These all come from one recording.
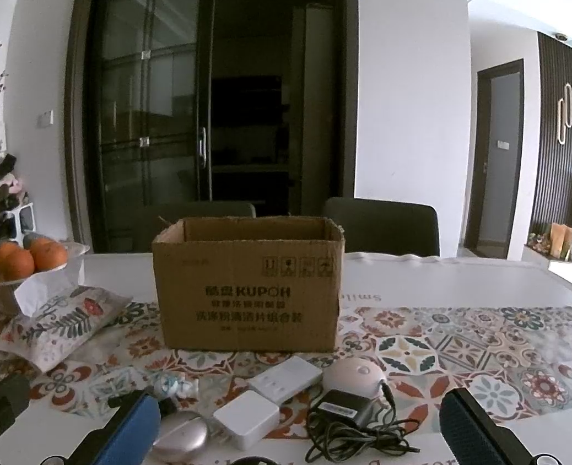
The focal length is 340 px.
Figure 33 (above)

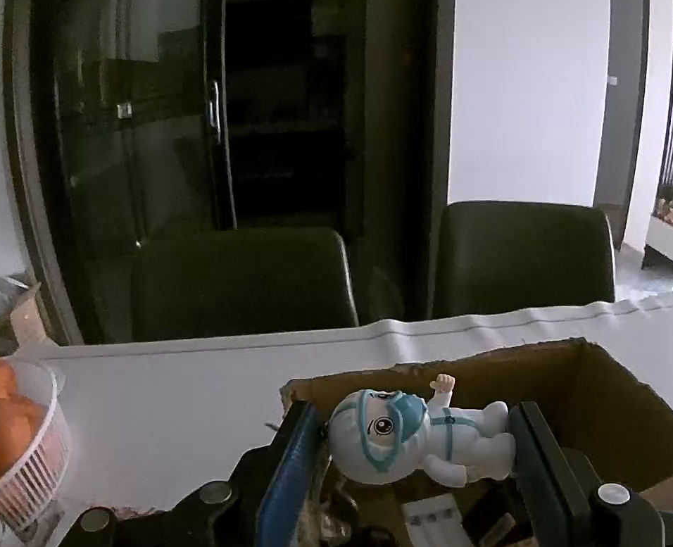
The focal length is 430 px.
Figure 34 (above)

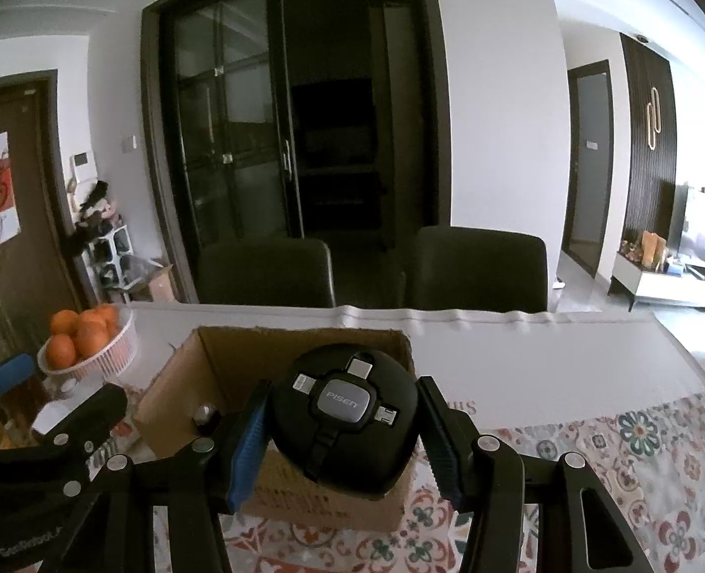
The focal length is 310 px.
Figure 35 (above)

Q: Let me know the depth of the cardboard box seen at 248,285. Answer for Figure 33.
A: Looks like 398mm.
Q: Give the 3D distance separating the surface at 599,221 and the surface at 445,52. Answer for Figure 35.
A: Around 2432mm.
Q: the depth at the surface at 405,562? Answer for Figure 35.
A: Estimated at 201mm.
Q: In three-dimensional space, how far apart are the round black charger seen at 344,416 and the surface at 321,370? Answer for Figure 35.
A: Best guess: 19mm.
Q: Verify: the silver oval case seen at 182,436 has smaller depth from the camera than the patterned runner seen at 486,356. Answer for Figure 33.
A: yes
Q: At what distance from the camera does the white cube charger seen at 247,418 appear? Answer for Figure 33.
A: Approximately 281mm.
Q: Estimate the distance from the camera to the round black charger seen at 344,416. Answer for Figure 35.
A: Around 88mm.
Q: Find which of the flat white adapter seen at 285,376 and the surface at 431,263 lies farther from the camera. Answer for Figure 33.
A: That's the surface at 431,263.
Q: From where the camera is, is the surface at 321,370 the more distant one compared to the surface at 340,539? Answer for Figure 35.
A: no
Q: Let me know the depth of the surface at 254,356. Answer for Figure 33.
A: That's 420mm.
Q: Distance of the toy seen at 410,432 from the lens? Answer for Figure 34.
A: Somewhere near 98mm.
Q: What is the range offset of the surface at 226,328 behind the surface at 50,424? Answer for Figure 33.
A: Around 145mm, I think.
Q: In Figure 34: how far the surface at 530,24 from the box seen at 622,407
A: About 1365mm apart.
